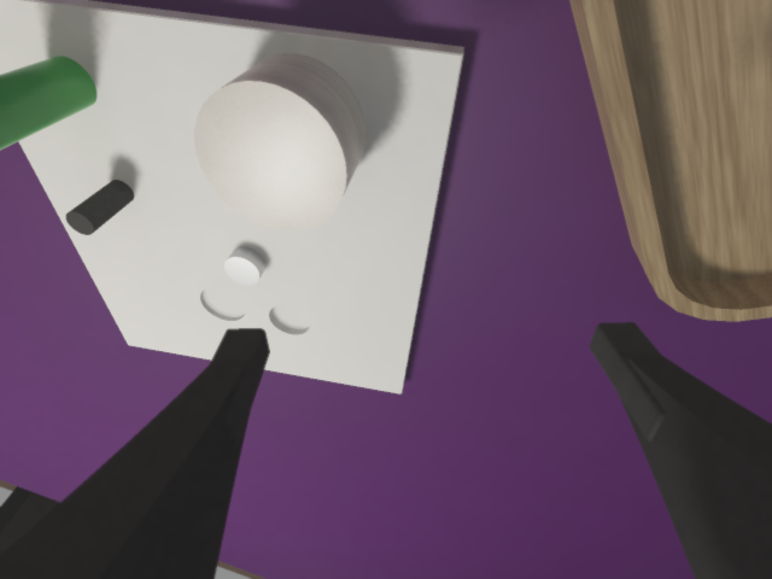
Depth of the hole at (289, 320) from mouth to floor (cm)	0.4 cm
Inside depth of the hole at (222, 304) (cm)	0.3 cm
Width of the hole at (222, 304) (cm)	2.7 cm
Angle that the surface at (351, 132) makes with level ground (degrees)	90°
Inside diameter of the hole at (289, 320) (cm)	2.5 cm
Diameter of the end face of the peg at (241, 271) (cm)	1.8 cm
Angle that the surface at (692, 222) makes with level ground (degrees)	0°
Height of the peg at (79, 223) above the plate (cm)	2.9 cm
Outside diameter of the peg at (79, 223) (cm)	1.2 cm
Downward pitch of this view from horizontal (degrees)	47°
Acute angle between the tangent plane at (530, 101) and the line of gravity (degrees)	90°
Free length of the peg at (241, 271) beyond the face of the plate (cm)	0.9 cm
